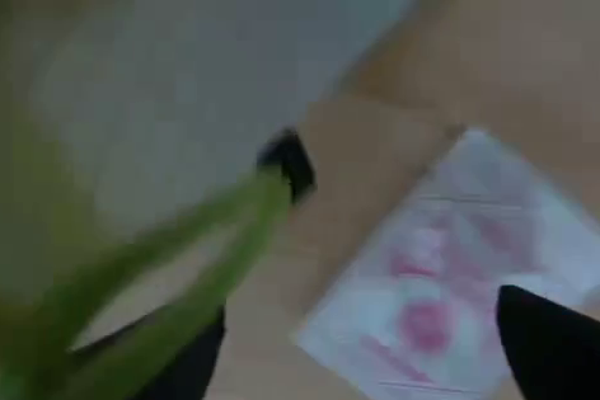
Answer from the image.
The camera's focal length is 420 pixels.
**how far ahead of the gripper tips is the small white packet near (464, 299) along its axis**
about 40mm

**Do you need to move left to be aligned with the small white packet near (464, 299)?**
no

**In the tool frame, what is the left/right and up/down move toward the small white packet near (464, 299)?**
43mm to the right, 23mm down

